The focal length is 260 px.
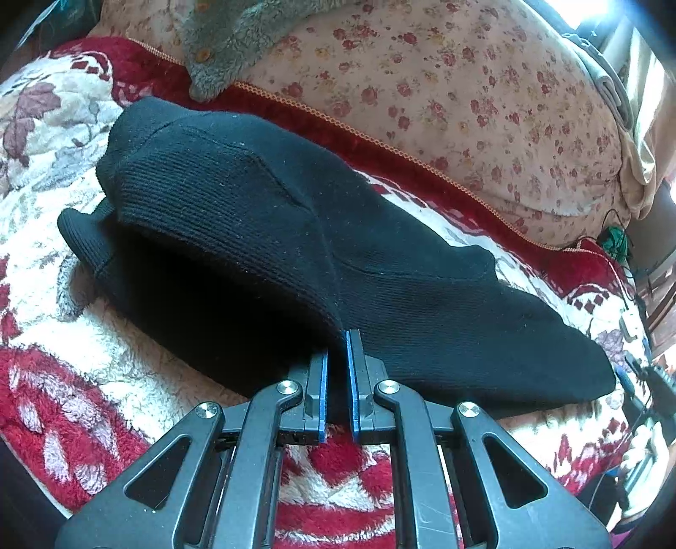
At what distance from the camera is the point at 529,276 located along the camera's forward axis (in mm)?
329

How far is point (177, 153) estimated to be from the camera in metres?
0.081

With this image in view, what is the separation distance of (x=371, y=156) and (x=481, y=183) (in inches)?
8.09

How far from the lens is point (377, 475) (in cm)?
10.5

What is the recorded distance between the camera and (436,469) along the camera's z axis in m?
0.044

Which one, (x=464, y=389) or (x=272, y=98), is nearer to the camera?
(x=464, y=389)

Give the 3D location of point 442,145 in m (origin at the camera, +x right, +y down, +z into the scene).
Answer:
(0.173, -0.210, 0.355)

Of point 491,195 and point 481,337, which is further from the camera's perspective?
point 491,195

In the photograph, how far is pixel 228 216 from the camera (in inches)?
3.20

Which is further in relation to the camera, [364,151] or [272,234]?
[364,151]

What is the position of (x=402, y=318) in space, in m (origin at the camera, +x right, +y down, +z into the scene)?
(0.037, 0.023, 0.137)

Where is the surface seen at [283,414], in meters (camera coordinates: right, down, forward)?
(-0.015, 0.041, 0.069)

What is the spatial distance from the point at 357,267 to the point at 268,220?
6.2cm

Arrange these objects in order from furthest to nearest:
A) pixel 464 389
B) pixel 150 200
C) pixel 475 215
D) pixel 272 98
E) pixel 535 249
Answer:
pixel 535 249, pixel 475 215, pixel 272 98, pixel 464 389, pixel 150 200

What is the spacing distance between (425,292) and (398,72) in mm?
368

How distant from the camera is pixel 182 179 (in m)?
0.078

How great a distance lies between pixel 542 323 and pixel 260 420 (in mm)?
263

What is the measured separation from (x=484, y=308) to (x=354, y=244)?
106 millimetres

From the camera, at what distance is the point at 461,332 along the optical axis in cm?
14.5

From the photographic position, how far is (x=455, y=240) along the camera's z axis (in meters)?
0.280

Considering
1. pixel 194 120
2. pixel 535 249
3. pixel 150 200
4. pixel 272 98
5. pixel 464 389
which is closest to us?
pixel 150 200

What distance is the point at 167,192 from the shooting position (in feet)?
0.244

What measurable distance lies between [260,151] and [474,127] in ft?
1.359
